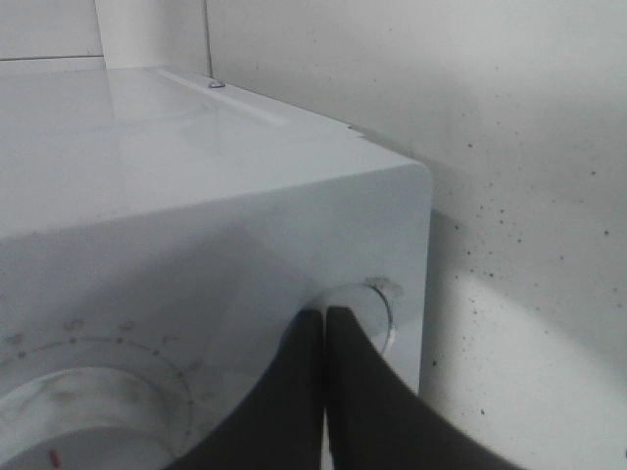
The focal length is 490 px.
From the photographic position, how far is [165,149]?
135mm

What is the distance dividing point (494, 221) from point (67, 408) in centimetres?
10.4

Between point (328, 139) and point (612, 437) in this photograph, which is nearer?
point (612, 437)

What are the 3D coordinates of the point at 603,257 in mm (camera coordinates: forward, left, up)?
(102, -60, -8)

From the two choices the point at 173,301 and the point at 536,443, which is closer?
the point at 173,301

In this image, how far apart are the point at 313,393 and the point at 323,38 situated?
0.15m

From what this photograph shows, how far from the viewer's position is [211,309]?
10.1cm

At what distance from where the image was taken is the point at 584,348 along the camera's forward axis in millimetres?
108

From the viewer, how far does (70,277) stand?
0.09m

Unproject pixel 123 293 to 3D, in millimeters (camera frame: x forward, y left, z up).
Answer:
(92, 36, -14)

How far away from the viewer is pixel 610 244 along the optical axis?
0.10m

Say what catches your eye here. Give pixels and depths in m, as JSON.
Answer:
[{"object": "small round white push button", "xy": [377, 308], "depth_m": 0.123}]

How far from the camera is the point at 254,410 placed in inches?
2.88

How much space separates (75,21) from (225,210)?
0.82 metres

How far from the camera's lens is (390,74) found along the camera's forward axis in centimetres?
16.0

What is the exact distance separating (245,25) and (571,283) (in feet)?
0.73

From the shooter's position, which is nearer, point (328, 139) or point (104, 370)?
point (104, 370)

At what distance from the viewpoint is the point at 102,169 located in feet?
0.38
